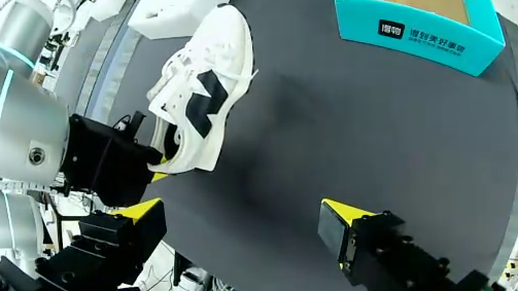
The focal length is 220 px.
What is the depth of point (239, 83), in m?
0.325
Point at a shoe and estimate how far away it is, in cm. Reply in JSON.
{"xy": [205, 77], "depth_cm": 30.1}
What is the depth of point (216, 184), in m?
0.532
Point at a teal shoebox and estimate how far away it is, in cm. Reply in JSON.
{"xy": [398, 9], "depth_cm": 28.3}
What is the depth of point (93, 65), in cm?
115.6
